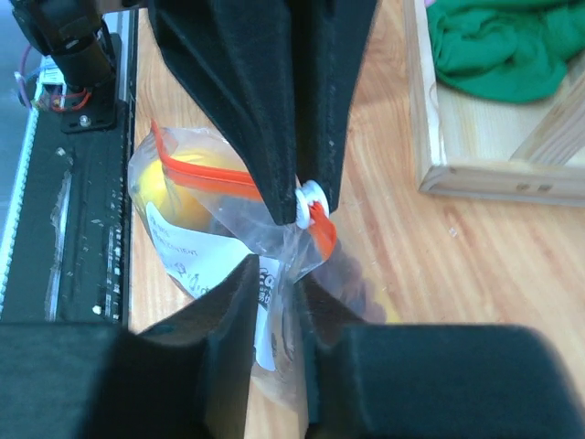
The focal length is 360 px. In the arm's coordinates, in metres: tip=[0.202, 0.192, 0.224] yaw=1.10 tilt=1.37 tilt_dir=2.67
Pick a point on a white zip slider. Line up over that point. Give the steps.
White zip slider: at (309, 194)
Spot straight below the gripper: (274, 264)
Error right in the image ~ 0.013 m
Error up in the image ~ 0.010 m
Image right, in the arm's axes = (cos(yaw), sin(yaw)) = (cos(1.10), sin(1.10)) = (0.454, 0.891)
Image up, in the arm's axes = (-sin(yaw), cos(yaw)) = (-0.891, 0.454)
Move = error right * image right + error up * image up = 0.013 * (0.454, 0.891) + 0.010 * (-0.891, 0.454) = (-0.003, 0.016) m
Goal = tip + move = (0.202, 0.192) + (-0.003, 0.016) = (0.199, 0.208) m
Length of the move = sqrt((-0.003)**2 + 0.016**2) = 0.016 m
Lined up already (within 0.02 m)? 0.016 < 0.02, so yes
